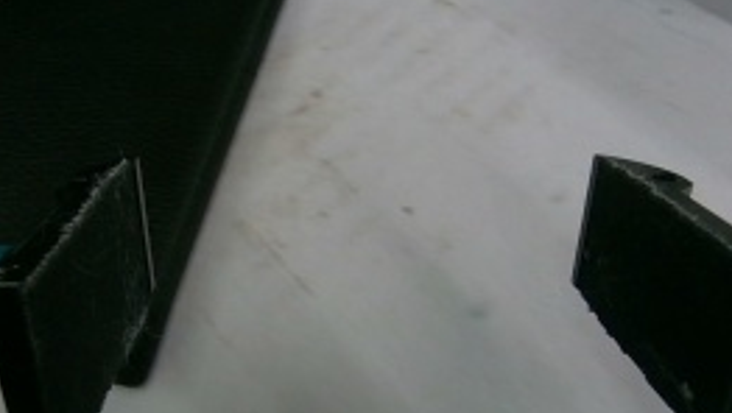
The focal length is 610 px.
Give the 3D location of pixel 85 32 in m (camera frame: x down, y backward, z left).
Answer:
(-0.052, -0.175, 0.083)

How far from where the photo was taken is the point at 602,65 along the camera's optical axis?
184 millimetres

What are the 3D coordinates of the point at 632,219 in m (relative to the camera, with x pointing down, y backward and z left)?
(0.002, -0.098, -0.041)

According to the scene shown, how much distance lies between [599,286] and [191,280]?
94mm

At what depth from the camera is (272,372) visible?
137 mm

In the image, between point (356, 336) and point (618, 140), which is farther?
point (618, 140)

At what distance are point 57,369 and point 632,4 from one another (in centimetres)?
19.3

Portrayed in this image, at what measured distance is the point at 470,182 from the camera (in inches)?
6.42

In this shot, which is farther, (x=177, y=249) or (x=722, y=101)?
(x=722, y=101)

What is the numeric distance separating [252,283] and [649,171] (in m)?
0.091

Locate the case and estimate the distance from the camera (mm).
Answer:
(101, 62), 168 mm

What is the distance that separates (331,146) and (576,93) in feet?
0.234

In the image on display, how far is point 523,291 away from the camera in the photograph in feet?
0.478

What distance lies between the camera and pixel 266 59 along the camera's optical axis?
0.191 metres

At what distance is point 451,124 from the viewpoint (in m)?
0.174

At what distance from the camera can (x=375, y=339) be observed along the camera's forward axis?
140mm

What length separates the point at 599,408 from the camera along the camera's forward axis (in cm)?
13.1

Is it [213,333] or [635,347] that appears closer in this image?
[635,347]
